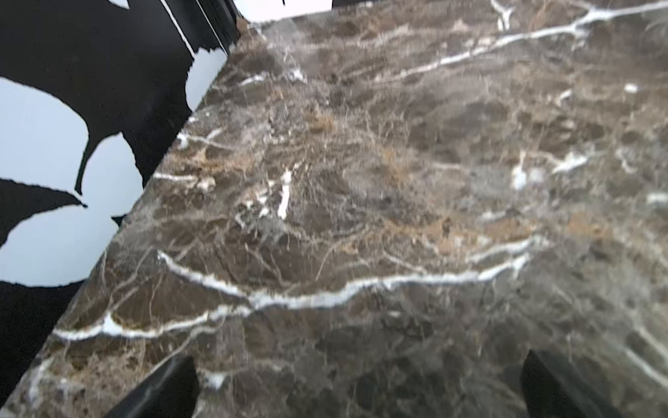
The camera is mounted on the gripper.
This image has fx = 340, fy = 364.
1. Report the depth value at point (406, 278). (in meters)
It's about 0.176 m away.
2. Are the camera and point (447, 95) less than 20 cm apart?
no
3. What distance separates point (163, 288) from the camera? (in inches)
That's 8.6 in.
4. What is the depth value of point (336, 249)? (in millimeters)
I'd estimate 197 mm.
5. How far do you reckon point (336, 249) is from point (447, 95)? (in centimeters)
Close to 13.7 cm.
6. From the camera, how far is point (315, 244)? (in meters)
About 0.204 m.
